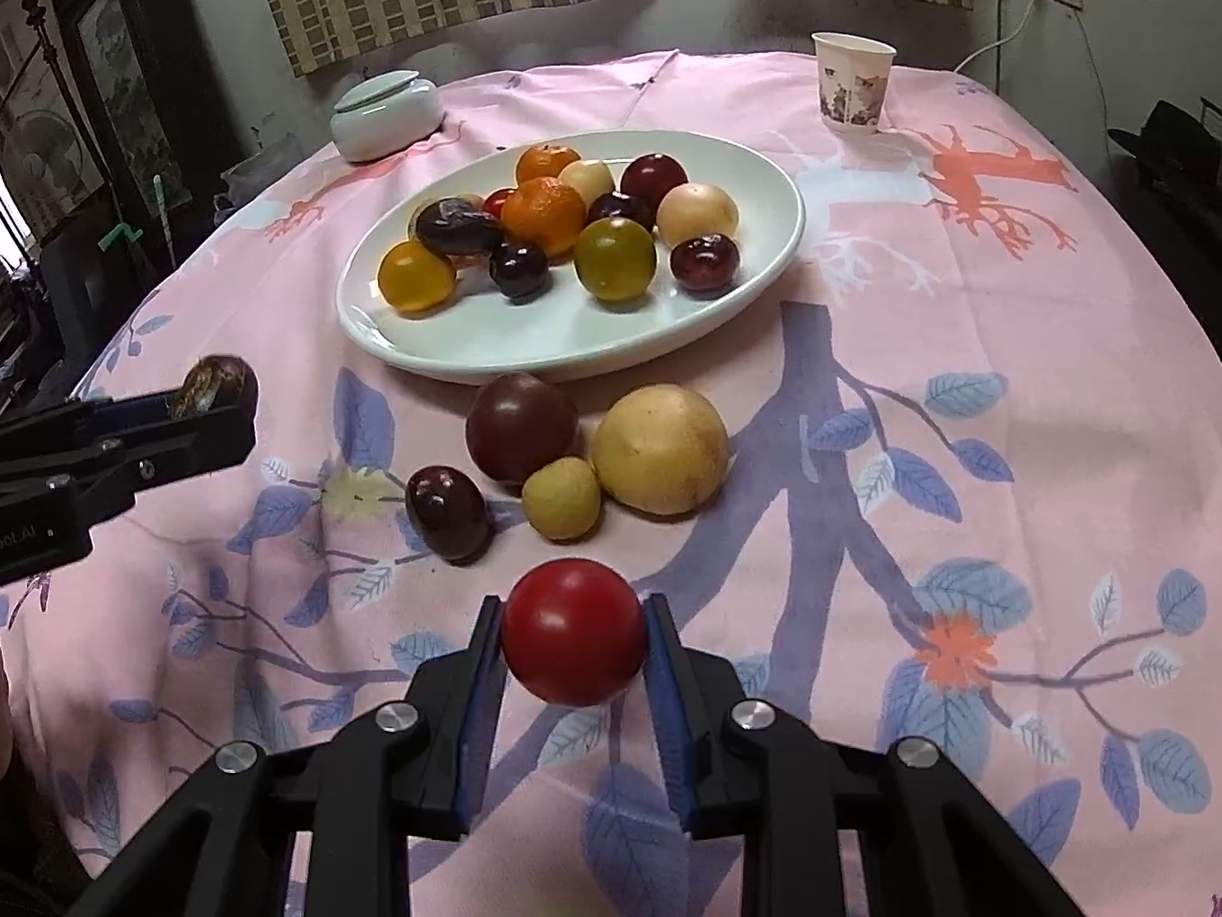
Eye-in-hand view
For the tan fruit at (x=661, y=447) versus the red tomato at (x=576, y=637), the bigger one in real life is the tan fruit.
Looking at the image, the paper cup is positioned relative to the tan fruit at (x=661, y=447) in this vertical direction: up.
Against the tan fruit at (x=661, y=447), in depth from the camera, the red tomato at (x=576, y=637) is closer.
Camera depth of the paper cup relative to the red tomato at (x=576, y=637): farther.
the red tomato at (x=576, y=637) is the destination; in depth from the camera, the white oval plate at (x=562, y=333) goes closer
